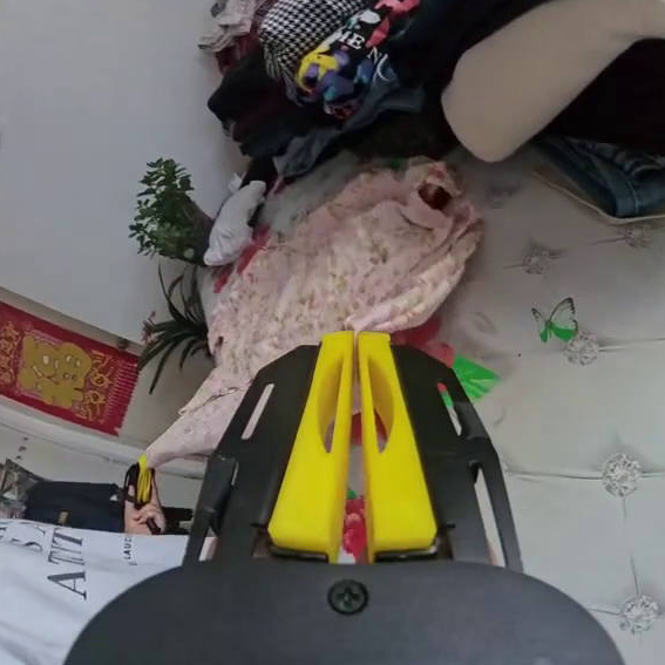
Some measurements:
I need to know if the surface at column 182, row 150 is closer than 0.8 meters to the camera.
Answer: no
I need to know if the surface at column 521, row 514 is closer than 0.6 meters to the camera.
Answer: yes
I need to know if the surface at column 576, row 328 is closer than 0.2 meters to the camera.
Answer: no
